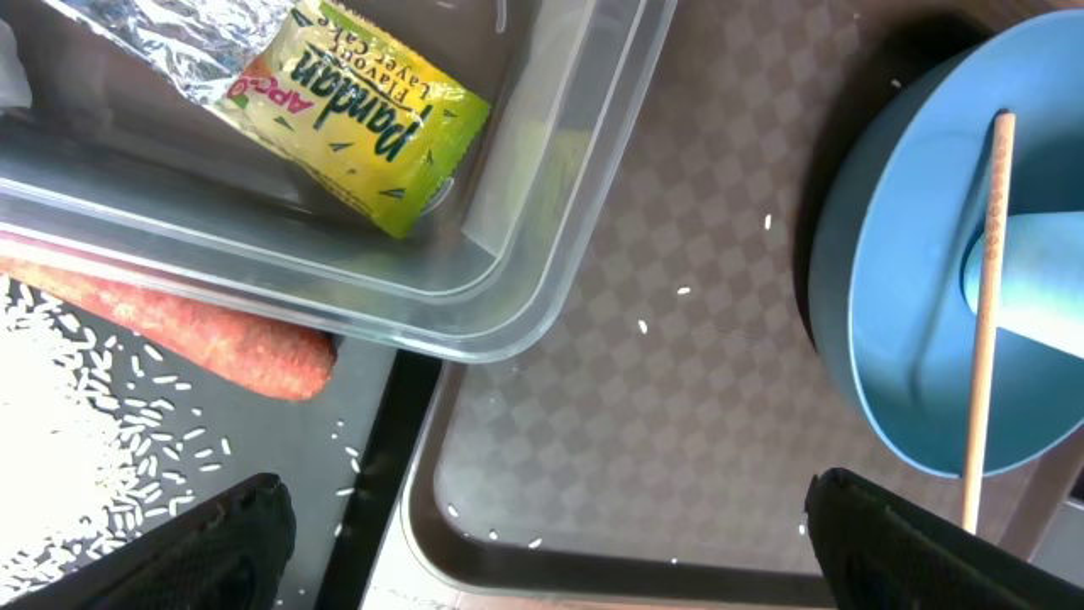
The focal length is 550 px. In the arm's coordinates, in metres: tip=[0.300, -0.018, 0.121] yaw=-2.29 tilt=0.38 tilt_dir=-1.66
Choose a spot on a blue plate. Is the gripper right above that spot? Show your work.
Blue plate: at (901, 219)
Going straight down, the gripper lands at: (441, 318)
Gap right in the picture ≈ 0.225 m
Gap up in the picture ≈ 0.036 m
Picture right, in the arm's axes = (cos(yaw), sin(yaw)) = (cos(-2.29), sin(-2.29)) = (-0.659, -0.752)
Picture up, in the arm's axes = (-sin(yaw), cos(yaw)) = (0.752, -0.659)
Move = gap right × picture right + gap up × picture up = 0.225 × (-0.659, -0.752) + 0.036 × (0.752, -0.659) = (-0.121, -0.193) m
Target = tip + move = (0.300, -0.018) + (-0.121, -0.193) = (0.179, -0.211) m
Distance to move = √((-0.121)² + (-0.193)²) = 0.228 m
Lined up (within 0.02 m)? 0.228 ≥ 0.02, so no
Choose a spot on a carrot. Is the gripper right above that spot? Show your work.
Carrot: at (261, 353)
Going straight down, the gripper lands at: (441, 318)
Gap right in the picture ≈ -0.060 m
Gap up in the picture ≈ 0.000 m
Picture right, in the arm's axes = (cos(yaw), sin(yaw)) = (cos(-2.29), sin(-2.29)) = (-0.659, -0.752)
Picture up, in the arm's axes = (-sin(yaw), cos(yaw)) = (0.752, -0.659)
Move = gap right × picture right + gap up × picture up = -0.060 × (-0.659, -0.752) + 0.000 × (0.752, -0.659) = (0.040, 0.045) m
Target = tip + move = (0.300, -0.018) + (0.040, 0.045) = (0.340, 0.027) m
Distance to move = √(0.040² + 0.045²) = 0.060 m
Lined up (within 0.02 m)? 0.060 ≥ 0.02, so no
